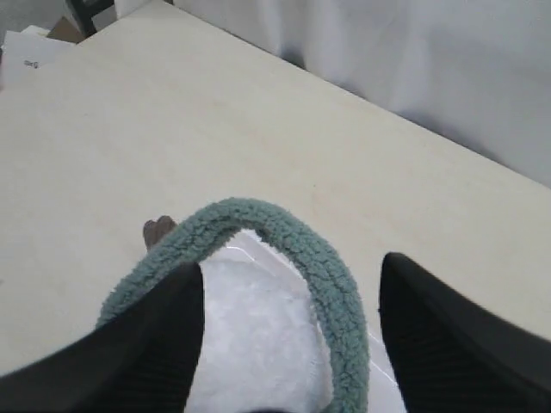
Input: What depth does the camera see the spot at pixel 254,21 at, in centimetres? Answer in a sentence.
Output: From where the picture was taken, the spot at pixel 254,21 is about 57.2 cm away.
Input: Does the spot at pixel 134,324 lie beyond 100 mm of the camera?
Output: No
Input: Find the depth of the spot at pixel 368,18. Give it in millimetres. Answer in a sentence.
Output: Looking through the camera, the spot at pixel 368,18 is about 459 mm away.
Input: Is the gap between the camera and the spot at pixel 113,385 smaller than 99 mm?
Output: Yes
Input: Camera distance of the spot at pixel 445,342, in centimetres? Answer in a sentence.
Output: Measured from the camera, the spot at pixel 445,342 is 7.7 cm away.
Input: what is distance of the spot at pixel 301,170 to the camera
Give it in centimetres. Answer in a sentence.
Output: The camera is separated from the spot at pixel 301,170 by 47.6 cm.
